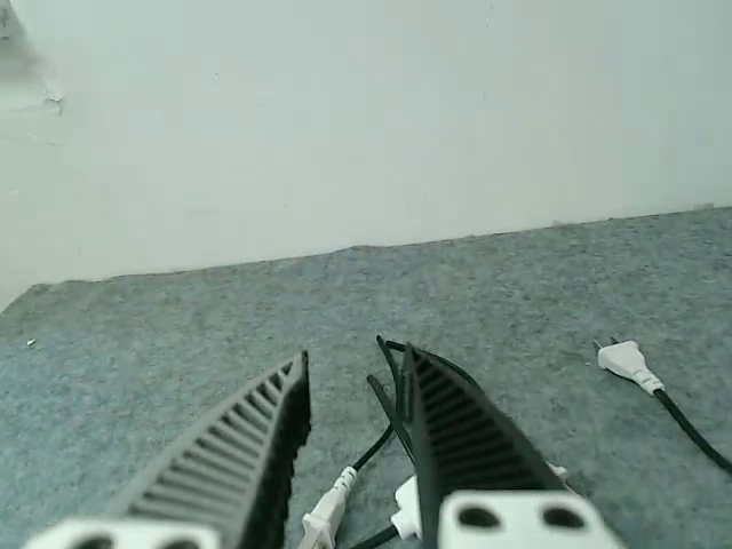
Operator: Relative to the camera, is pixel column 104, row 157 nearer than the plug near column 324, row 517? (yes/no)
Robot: no
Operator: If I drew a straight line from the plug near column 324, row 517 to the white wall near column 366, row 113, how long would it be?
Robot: Around 313 mm, point to point.
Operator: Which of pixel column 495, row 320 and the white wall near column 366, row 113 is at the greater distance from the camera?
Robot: I'd go with the white wall near column 366, row 113.
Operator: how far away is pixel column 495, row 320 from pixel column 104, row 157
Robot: About 376 mm, straight-line.
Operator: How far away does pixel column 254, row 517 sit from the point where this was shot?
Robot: Maybe 78 mm.
